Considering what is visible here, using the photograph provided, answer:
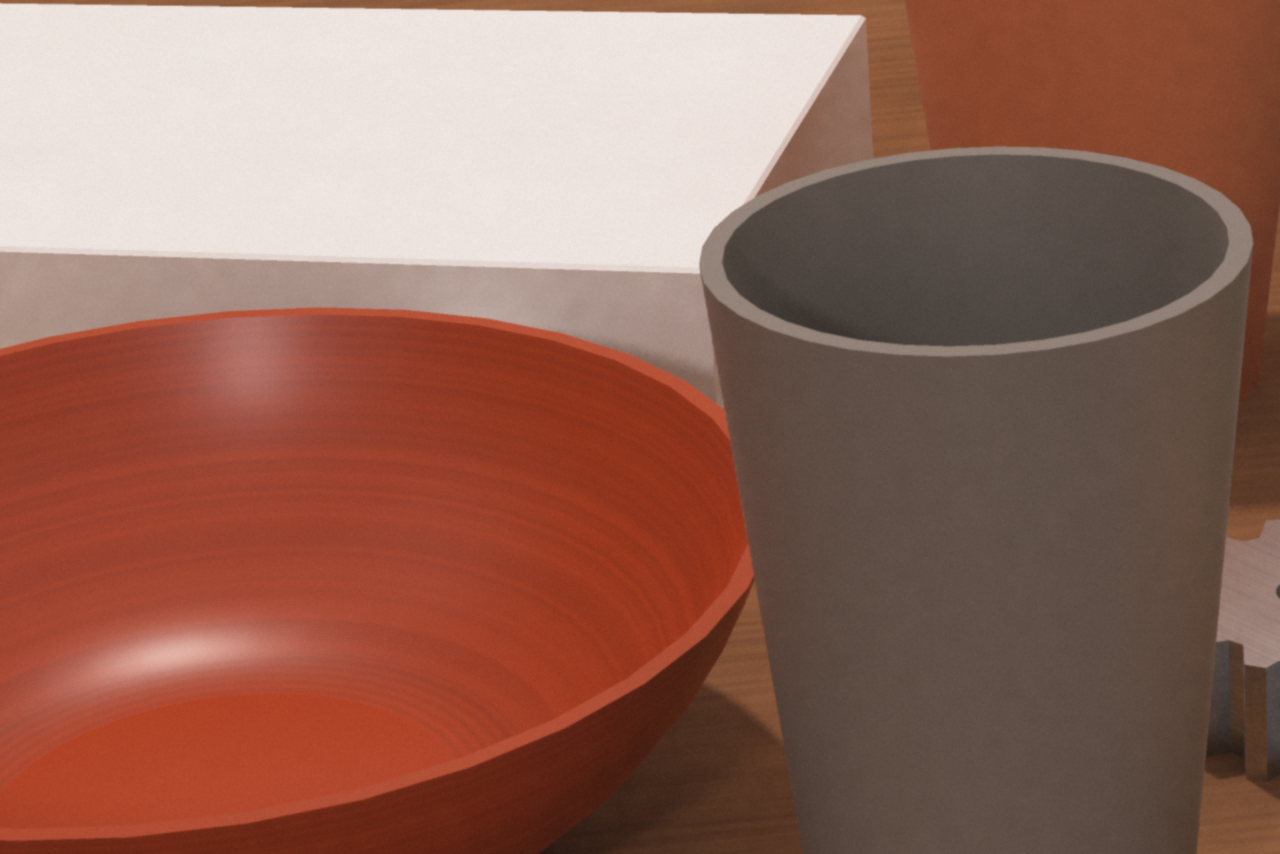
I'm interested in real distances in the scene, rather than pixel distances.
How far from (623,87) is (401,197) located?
0.217 ft

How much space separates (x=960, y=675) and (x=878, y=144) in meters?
0.37

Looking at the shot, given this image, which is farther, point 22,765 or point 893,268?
point 22,765

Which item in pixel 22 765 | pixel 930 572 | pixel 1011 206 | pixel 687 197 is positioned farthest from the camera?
pixel 687 197

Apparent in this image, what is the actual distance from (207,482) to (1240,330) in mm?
222

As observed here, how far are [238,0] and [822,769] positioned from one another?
19.80 inches

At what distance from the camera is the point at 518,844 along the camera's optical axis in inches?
21.61

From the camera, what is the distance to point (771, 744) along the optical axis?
2.053 ft

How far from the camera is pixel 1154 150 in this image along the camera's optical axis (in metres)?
0.69

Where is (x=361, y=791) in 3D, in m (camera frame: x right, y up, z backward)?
(-0.036, -0.047, -0.520)

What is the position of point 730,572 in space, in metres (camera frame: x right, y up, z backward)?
(0.013, -0.021, -0.590)

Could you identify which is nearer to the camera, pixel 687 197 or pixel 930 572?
pixel 930 572

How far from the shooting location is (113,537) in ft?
2.17

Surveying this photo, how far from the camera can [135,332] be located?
26.33 inches

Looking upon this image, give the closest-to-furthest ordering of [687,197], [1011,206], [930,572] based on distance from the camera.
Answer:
[930,572] < [1011,206] < [687,197]

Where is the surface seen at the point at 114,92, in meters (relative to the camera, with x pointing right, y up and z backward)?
(-0.106, 0.067, -0.805)

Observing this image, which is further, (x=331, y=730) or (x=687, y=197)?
(x=687, y=197)

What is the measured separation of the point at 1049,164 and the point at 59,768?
0.19m

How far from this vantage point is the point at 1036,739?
50.8 centimetres

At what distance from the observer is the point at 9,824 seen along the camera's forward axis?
0.61 metres

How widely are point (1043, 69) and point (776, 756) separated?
138mm

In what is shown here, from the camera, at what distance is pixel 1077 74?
0.69 meters

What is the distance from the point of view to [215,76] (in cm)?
80.9
